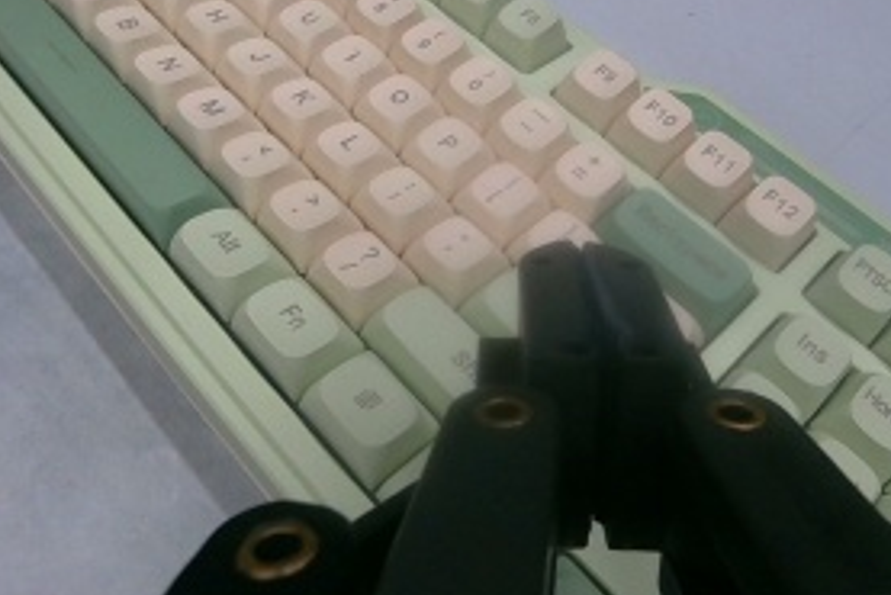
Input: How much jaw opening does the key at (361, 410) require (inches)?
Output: 0.9 inches
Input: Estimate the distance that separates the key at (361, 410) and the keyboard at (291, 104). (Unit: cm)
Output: 8.2 centimeters
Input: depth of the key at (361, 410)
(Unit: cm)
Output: 13.0 centimeters
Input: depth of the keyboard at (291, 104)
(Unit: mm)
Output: 168 millimeters
